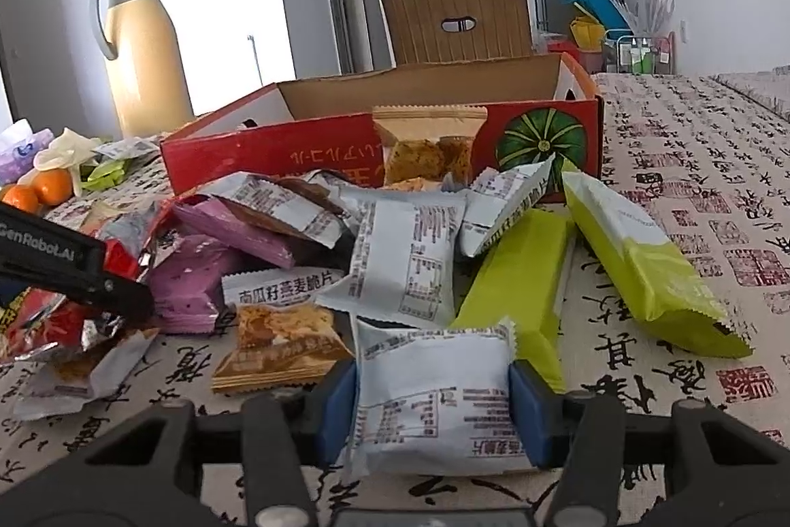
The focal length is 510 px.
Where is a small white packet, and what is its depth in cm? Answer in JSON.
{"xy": [498, 198], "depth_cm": 24.2}
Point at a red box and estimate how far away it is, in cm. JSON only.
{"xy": [313, 121], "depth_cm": 32.2}
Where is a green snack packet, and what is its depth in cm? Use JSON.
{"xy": [520, 278], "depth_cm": 21.7}
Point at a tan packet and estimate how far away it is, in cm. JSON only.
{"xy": [426, 139], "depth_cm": 26.6}
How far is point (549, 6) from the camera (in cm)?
280.7
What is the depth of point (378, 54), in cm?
416.4
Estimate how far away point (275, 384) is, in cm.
19.7
